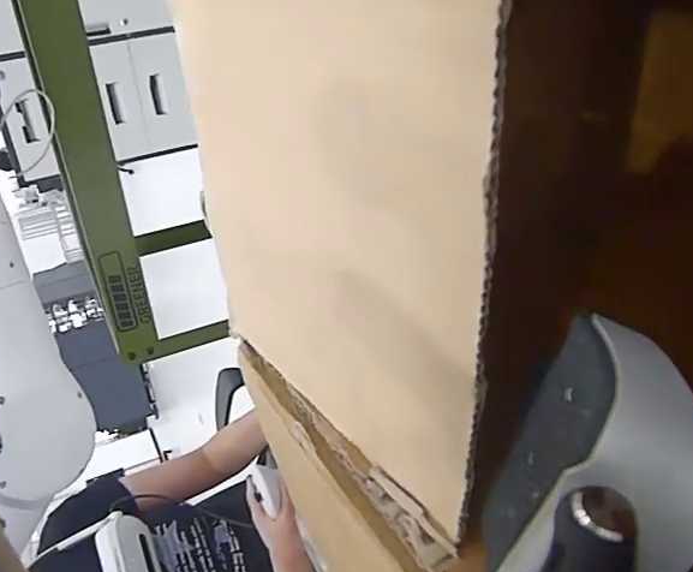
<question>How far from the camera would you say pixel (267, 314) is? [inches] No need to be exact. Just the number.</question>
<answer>7</answer>
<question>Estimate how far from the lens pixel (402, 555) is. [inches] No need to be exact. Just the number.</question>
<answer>5</answer>
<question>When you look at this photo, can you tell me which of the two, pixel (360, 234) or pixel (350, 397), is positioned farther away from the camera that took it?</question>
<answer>pixel (350, 397)</answer>
